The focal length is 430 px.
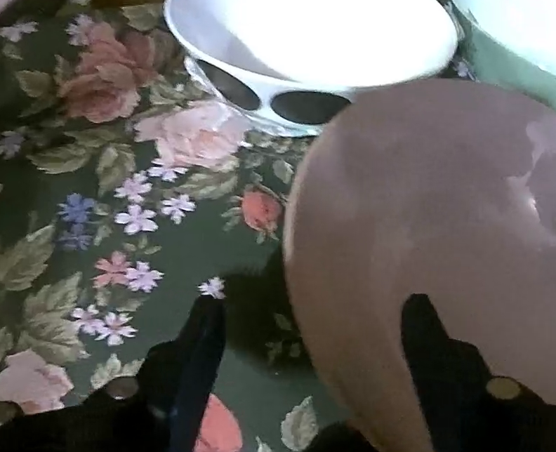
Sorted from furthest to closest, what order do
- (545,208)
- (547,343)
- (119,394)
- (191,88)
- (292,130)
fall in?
(191,88) > (292,130) > (545,208) > (547,343) > (119,394)

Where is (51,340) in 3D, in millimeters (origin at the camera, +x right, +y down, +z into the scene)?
(-88, 45, 146)

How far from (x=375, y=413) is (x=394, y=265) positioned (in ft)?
0.21

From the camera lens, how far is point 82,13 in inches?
6.45

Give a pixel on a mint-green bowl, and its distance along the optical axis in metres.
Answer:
(550, 45), 0.254 metres

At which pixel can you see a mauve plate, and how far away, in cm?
(462, 249), 15.7 cm

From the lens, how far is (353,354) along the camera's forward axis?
0.11m

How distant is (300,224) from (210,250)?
0.06m

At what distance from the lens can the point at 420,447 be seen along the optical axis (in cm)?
9.1

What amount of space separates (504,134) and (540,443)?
0.444ft

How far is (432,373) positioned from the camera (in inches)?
3.28

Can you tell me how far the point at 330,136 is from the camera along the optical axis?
13.4 cm

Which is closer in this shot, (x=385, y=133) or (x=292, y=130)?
(x=385, y=133)

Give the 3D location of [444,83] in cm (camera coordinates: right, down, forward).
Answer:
(6.5, -5.6, 15.4)

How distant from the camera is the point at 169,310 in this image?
0.16 metres

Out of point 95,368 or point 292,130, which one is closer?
point 95,368

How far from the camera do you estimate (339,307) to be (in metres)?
0.12

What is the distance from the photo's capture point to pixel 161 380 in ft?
0.28

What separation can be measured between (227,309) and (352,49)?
6.34 inches
